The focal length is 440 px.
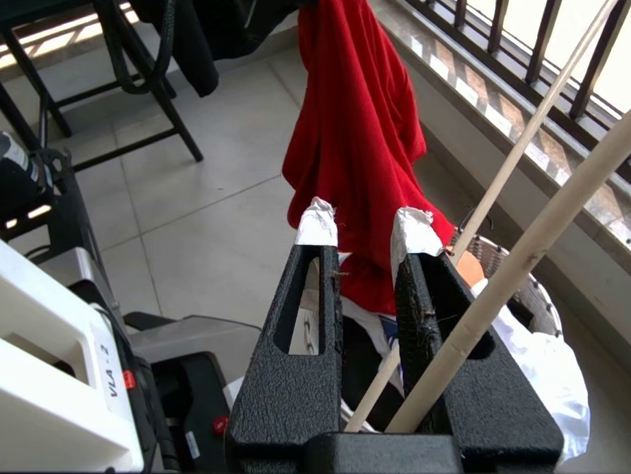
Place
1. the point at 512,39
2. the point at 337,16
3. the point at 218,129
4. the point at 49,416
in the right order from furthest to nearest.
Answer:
the point at 218,129, the point at 512,39, the point at 337,16, the point at 49,416

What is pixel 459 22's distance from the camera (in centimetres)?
106.6

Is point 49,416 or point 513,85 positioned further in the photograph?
point 513,85

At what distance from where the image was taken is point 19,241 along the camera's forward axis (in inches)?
24.43

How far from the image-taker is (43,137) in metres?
1.328

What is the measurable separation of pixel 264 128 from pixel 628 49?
1038 mm

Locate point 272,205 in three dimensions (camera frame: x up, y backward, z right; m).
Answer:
(0.092, -1.296, -0.124)

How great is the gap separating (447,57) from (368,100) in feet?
2.666

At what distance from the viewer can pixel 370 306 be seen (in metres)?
0.661

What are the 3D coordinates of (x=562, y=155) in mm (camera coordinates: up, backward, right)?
(164, -872, 499)

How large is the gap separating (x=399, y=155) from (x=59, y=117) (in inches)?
59.82

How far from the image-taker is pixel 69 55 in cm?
146.4

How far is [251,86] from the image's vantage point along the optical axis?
1.640 meters

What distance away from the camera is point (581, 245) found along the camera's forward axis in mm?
857

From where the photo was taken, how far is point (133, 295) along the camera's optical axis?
3.934ft

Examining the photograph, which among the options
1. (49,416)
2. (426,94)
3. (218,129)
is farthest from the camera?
(218,129)

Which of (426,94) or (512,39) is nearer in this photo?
(512,39)

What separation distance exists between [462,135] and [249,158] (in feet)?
2.179

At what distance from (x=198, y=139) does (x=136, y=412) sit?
119.2 centimetres

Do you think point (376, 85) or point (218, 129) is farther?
point (218, 129)

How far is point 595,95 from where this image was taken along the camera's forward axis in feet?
2.772

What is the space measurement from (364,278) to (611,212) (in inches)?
19.23

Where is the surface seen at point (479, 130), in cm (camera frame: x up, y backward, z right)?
(24.4, -100.4, 37.8)
